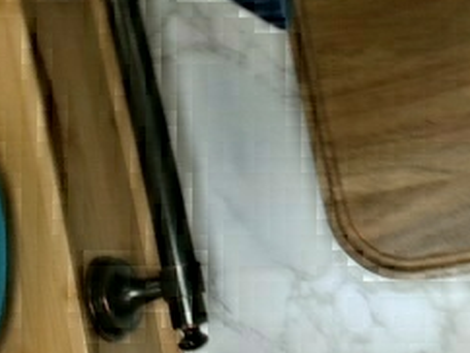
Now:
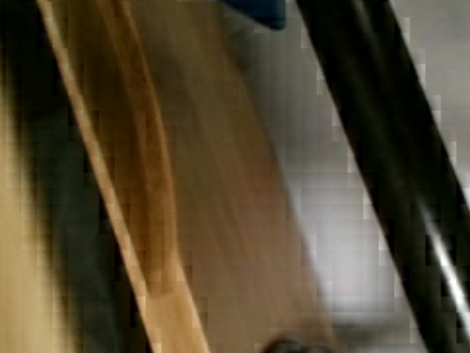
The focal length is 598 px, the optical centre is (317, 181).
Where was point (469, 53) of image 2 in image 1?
[268, 130]
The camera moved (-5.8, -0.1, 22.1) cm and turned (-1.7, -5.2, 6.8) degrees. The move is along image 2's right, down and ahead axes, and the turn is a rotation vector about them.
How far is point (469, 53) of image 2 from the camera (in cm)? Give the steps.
Match in image 1: (268, 130)
Lens distortion: small
Corrected for the turn = (268, 130) rotated by (1.7, 5.2, -6.8) degrees = (315, 115)
Shift in x = 315 − 469 = -154 px
Pixels from centre = 315 − 317 = -2 px
Depth = (focal length × move right − pixels from centre × move ahead) / shift = (598 × (-5.8) − (-2) × 22.1) / (-154) = (-3468.4 − (-44.2)) / (-154) = -3424.2 / (-154) = 22.2 cm
